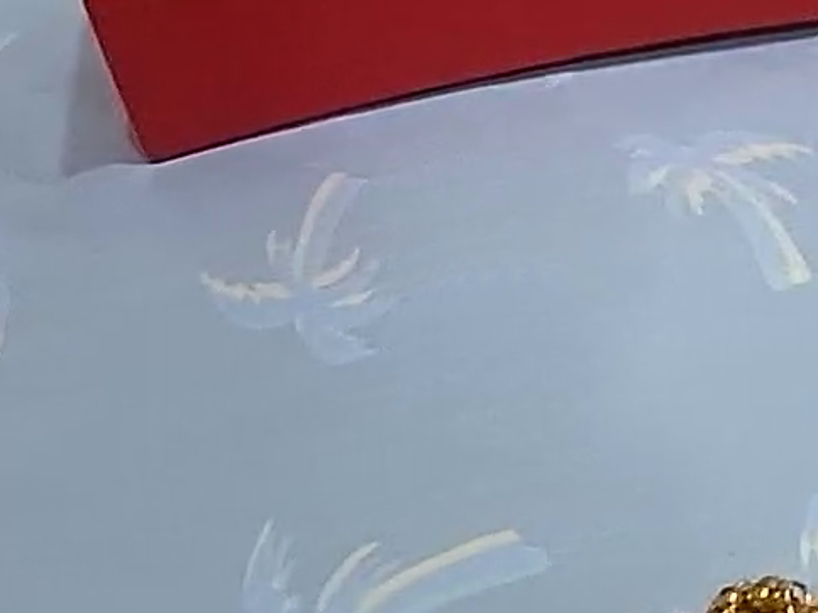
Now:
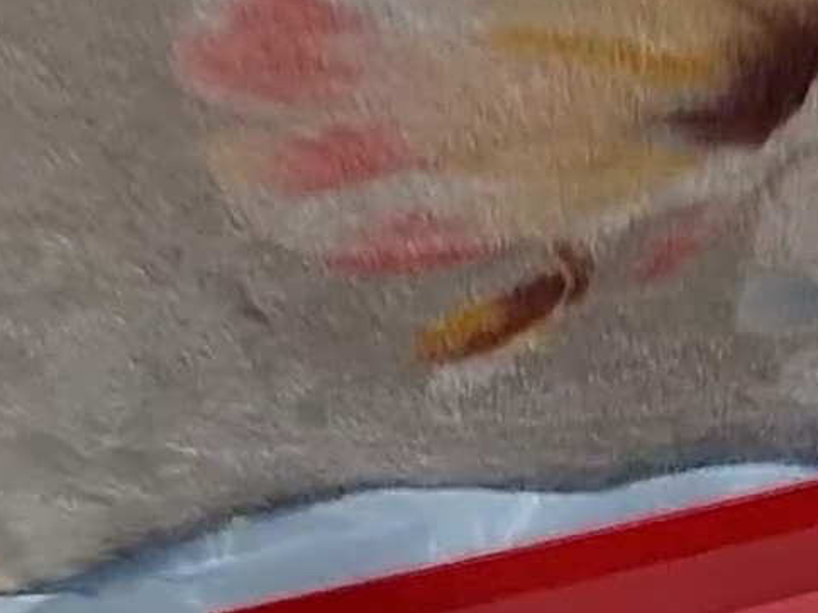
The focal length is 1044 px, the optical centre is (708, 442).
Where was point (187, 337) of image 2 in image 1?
out of view
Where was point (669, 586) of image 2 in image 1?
out of view
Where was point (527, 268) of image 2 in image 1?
out of view
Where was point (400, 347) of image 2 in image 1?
out of view
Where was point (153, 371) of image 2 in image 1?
out of view
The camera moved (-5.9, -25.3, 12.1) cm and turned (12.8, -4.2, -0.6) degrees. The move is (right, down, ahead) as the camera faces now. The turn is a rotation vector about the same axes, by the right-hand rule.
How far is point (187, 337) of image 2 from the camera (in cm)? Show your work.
Match in image 1: out of view, so can't triangulate
Estimated depth ≈ 27.2 cm
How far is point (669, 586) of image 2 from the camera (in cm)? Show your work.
Match in image 1: out of view, so can't triangulate
Estimated depth ≈ 28.4 cm
